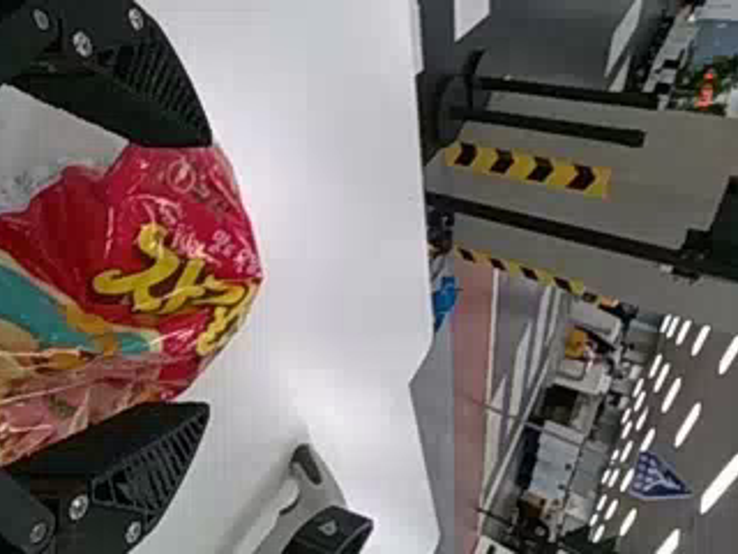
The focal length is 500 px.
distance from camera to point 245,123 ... 1.2 ft
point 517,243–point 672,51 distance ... 28.8 ft
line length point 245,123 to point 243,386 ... 0.7 ft
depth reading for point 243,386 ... 1.4 ft
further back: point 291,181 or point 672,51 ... point 672,51
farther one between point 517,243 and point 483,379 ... point 483,379
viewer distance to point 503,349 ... 17.5 ft
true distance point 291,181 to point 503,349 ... 17.1 ft
